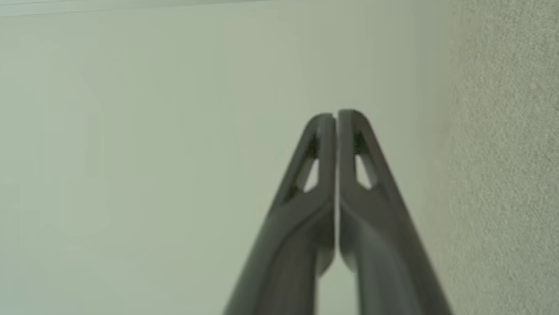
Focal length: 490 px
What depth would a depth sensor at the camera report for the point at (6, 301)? Its depth is about 1.213 metres.
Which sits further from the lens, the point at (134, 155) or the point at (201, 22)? The point at (134, 155) is farther.
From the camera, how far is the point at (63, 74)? Roughly 0.817 metres.
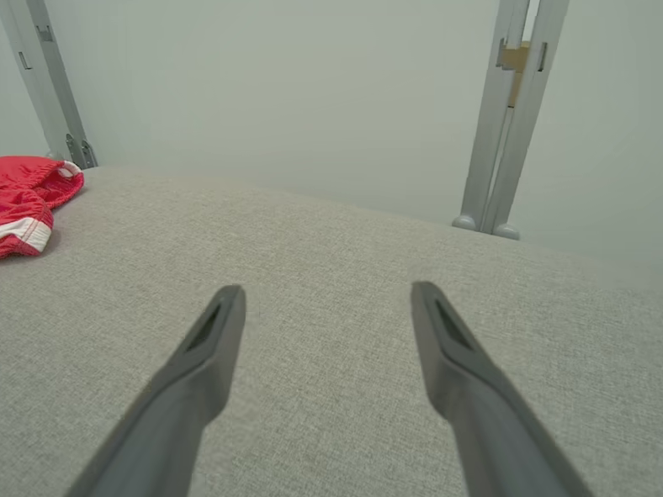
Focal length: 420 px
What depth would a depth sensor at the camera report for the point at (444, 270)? Its depth is about 0.335 metres.
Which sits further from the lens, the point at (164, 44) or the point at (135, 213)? The point at (164, 44) is farther.
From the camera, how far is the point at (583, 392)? Roughly 0.235 metres.
